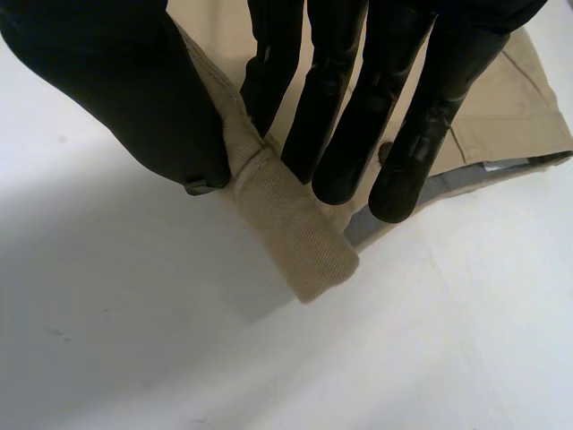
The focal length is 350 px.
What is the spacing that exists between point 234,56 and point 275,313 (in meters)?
0.14

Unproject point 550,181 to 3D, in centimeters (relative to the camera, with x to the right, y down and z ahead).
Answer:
(25.1, -2.9, 32.8)

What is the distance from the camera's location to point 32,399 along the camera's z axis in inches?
4.85

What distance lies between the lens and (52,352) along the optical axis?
5.10 inches

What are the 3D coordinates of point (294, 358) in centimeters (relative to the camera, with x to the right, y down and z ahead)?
(0.5, 7.0, 16.8)

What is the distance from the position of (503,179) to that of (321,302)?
20.7 cm

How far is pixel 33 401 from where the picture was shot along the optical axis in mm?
123

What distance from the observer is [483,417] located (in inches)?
8.15

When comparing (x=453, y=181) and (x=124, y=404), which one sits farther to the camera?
(x=453, y=181)

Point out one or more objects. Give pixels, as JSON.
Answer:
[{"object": "beige shorts", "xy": [295, 232]}]

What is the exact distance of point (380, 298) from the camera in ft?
0.66

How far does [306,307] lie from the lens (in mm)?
179

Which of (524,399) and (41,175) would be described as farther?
(524,399)

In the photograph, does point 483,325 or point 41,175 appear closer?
point 41,175

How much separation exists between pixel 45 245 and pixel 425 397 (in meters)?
0.20

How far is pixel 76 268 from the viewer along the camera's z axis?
14.0cm

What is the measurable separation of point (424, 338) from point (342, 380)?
63 millimetres

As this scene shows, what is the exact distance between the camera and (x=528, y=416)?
0.730 feet
